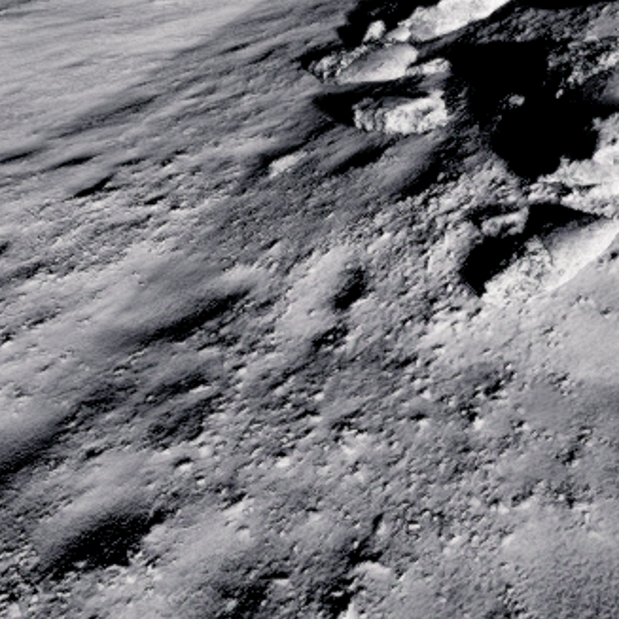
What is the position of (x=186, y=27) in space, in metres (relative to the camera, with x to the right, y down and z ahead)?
(-2.62, -6.09, 12.80)

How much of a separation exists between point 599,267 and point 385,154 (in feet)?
9.01

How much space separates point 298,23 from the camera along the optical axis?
1116cm

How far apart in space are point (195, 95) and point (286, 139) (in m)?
2.72

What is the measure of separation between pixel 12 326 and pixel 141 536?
9.48ft

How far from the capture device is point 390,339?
4539 millimetres

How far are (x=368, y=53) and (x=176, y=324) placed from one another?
203 inches

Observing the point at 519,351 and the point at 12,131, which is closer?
the point at 519,351

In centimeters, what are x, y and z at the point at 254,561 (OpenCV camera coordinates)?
(-27, 133, 355)

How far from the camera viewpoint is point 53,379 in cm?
529

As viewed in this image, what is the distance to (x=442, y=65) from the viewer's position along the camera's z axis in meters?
7.34

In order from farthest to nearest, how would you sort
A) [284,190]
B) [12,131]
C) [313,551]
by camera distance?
[12,131] > [284,190] > [313,551]

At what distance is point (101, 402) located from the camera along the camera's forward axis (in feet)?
16.1

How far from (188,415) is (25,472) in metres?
1.09

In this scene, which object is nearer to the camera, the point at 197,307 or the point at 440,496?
the point at 440,496

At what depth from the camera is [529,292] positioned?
4.23 meters

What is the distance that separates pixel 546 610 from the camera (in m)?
2.91

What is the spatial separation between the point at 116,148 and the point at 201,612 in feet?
21.5

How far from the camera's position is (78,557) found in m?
3.90

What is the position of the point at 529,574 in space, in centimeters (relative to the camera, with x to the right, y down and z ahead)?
(109, 129, 306)

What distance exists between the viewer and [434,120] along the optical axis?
628 cm

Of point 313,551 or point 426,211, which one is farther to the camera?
point 426,211

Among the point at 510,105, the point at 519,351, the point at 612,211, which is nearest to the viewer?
the point at 519,351
